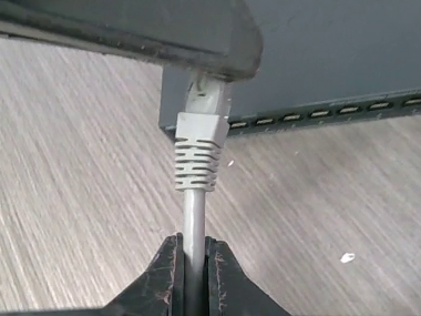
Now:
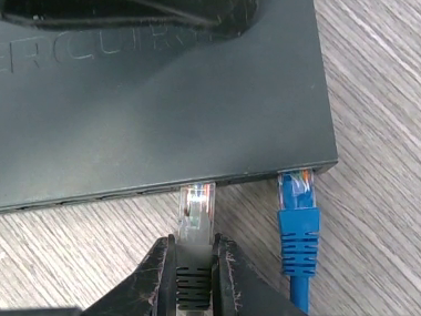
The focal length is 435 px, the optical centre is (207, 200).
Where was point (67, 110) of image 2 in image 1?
[294, 58]
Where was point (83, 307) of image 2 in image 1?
[286, 196]
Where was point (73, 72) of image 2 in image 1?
[300, 37]
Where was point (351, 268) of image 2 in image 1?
out of view
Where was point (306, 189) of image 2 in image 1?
out of view
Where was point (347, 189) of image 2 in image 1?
out of view
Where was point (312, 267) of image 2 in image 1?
out of view
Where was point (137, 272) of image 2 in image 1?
on the gripper
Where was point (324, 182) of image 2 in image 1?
out of view
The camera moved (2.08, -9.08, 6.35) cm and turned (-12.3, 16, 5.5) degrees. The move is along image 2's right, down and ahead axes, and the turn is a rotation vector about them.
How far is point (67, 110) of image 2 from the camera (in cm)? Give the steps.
Match in image 1: (294, 58)
Lens distortion: small
Corrected for the turn = (294, 58) rotated by (12.3, -16, -5.5) degrees = (154, -55)
Shift in y = -55 − 110 = -165 px
Pixels from centre = -55 − 200 = -255 px
Depth = (focal length × move down − pixels from centre × move ahead) ÷ shift = (435 × (-9.08) − (-255) × 6.35) ÷ (-165) = (-3949.8 − (-1619.25)) ÷ (-165) = -2330.55 ÷ (-165) = 14.1 cm
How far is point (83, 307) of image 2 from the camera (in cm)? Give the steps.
Match in image 1: (286, 196)
Lens distortion: small
Corrected for the turn = (286, 196) rotated by (12.3, -16, -5.5) degrees = (158, 99)
Shift in y = 99 − 307 = -208 px
Pixels from centre = 99 − 200 = -101 px
Depth = (focal length × move down − pixels from centre × move ahead) ÷ shift = (435 × (-9.08) − (-101) × 6.35) ÷ (-208) = (-3949.8 − (-641.35)) ÷ (-208) = -3308.45 ÷ (-208) = 15.9 cm
